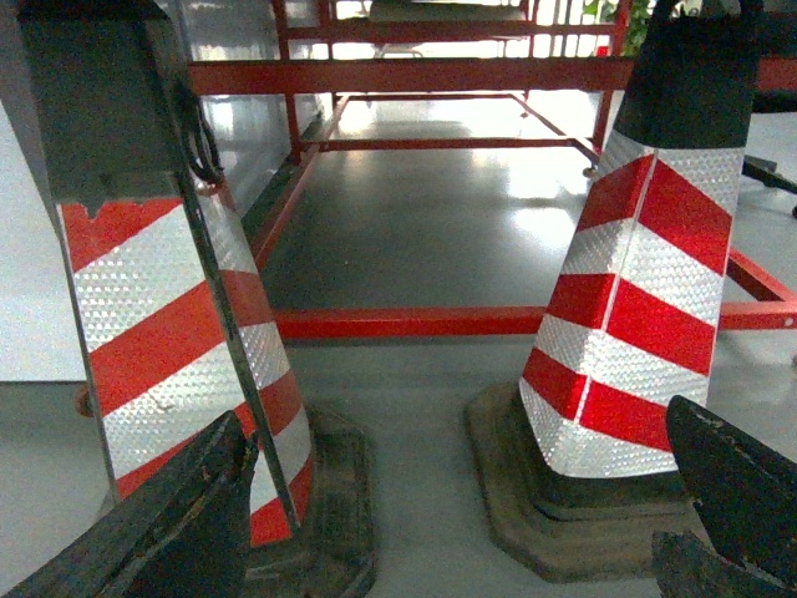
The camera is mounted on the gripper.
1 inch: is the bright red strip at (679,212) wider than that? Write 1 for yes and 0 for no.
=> 1
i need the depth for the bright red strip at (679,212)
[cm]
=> Its depth is about 50.4 centimetres.
